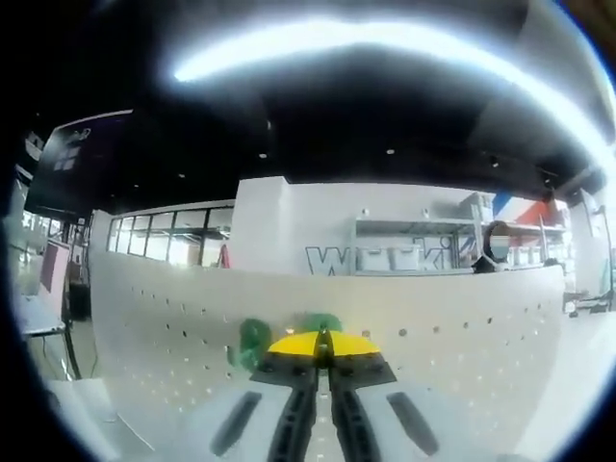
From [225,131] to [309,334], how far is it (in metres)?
2.550

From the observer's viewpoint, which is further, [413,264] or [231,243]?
[231,243]

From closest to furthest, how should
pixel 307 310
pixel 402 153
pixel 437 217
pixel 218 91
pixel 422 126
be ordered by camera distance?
pixel 307 310 < pixel 218 91 < pixel 422 126 < pixel 402 153 < pixel 437 217

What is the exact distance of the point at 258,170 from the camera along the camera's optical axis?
2.771m

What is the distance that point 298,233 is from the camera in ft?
9.144

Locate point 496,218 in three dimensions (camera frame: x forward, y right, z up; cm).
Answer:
(242.6, 288.6, 29.8)

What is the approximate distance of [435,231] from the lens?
2.316m

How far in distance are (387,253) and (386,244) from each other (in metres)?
0.593

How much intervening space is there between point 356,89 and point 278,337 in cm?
197.3

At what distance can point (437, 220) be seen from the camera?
196.5 cm

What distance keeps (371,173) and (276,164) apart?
4.280 ft

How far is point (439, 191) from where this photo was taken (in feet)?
8.695

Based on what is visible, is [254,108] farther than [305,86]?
Yes

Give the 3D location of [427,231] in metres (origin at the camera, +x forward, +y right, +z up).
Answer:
(2.336, 1.353, 0.059)

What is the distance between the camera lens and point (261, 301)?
0.134 m

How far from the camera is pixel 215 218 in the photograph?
3.685 metres

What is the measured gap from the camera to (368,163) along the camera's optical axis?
2483mm
